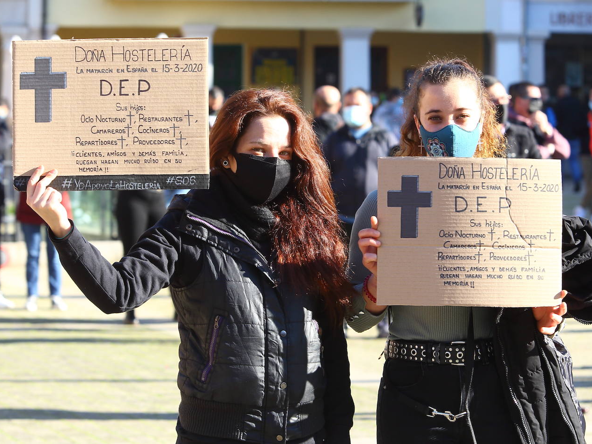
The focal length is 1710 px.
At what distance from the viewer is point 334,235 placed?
5.94 m

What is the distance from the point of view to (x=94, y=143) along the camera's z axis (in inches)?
210

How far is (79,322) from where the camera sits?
16809 mm

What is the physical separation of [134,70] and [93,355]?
8961 millimetres

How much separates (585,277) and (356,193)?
9.47m

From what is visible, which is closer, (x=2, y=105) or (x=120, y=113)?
(x=120, y=113)

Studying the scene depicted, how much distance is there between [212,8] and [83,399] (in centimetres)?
2750

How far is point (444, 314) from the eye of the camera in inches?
219

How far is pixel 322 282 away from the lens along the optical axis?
5645 mm

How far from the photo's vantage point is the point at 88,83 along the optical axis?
5.34 m

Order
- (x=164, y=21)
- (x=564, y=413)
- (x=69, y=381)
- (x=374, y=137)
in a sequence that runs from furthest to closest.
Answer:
1. (x=164, y=21)
2. (x=374, y=137)
3. (x=69, y=381)
4. (x=564, y=413)

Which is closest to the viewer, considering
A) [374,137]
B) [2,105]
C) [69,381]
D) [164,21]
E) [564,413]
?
[564,413]

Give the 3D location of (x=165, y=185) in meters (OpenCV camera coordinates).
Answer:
(-0.41, -0.11, 5.31)

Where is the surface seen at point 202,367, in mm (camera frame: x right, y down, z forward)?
(-295, 457, 5368)

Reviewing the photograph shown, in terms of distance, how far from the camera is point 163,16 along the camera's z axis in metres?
38.2

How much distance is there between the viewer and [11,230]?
27.3 metres

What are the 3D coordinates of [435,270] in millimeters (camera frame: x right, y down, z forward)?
(434, 150, 5321)

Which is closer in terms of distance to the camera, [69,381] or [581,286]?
[581,286]

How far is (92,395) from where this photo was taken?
38.9 ft

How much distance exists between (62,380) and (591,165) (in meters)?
17.3

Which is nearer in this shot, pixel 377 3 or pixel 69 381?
pixel 69 381

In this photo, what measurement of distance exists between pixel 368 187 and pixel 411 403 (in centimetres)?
961

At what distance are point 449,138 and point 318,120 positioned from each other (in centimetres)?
1197
